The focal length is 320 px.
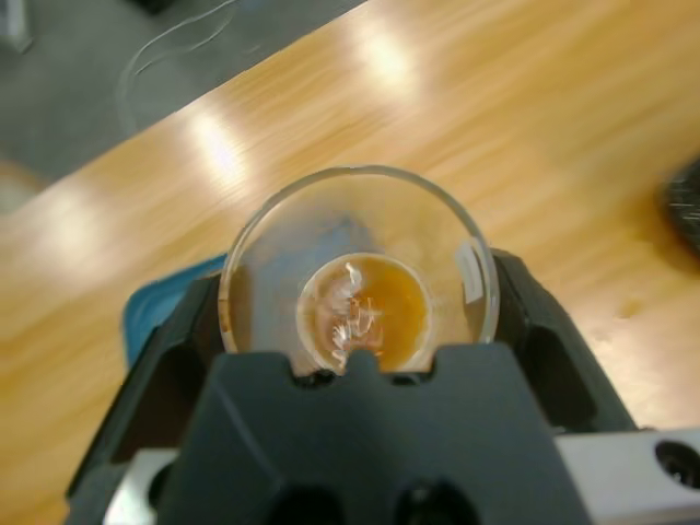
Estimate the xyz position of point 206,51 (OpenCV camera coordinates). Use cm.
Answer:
(-69.7, -106.9, 148.4)

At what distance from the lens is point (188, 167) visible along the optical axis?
13.22 inches

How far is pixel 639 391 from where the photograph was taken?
0.704 feet

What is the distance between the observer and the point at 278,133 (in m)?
0.325

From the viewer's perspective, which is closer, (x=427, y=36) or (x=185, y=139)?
(x=427, y=36)

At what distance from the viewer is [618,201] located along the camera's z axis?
247 millimetres

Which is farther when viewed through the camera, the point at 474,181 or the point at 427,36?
the point at 427,36

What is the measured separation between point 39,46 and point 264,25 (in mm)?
1500

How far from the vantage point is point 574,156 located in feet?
0.860

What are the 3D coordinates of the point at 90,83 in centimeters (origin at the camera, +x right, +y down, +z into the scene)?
(-134.4, -100.7, 159.2)

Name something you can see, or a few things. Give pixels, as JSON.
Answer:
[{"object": "glass", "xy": [354, 235]}]

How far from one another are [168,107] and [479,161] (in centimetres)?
164.5

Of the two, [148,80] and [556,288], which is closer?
[556,288]

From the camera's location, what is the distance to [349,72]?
327 millimetres

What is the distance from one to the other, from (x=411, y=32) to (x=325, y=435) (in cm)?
39.6

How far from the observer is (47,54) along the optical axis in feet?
5.735

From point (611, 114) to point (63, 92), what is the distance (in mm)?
2346

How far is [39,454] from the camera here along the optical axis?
0.289 meters
